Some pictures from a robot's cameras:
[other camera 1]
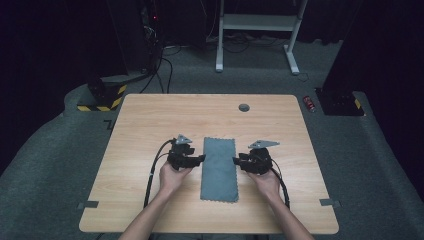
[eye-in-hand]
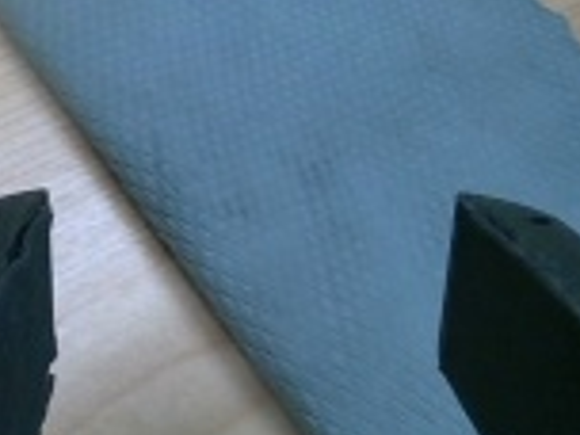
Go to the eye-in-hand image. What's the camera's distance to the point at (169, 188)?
15.9 centimetres, roughly.
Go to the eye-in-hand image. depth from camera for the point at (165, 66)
Approximately 17.4 centimetres.
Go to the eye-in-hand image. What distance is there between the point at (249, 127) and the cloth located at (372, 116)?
roughly 2.9 centimetres
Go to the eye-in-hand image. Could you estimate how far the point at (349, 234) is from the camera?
About 16.8 centimetres.
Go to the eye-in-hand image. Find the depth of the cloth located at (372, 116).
Depth: 18.5 centimetres.
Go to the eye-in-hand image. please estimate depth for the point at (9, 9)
It's about 16.7 centimetres away.
